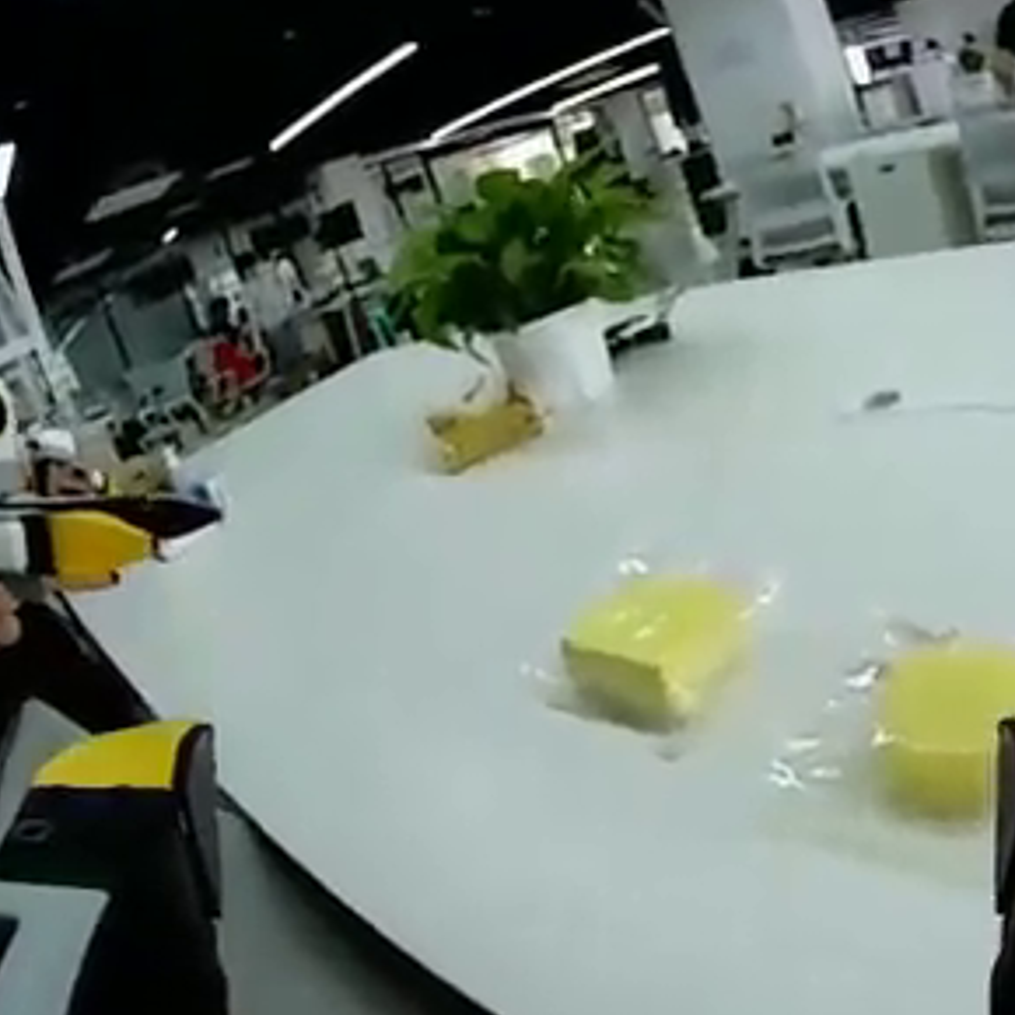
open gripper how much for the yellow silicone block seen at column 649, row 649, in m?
0.102 m.
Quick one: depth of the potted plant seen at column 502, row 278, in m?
0.916 m.
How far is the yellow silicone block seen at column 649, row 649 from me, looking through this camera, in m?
0.390 m.
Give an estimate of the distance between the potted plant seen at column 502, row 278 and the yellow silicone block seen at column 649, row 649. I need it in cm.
62.3 cm.
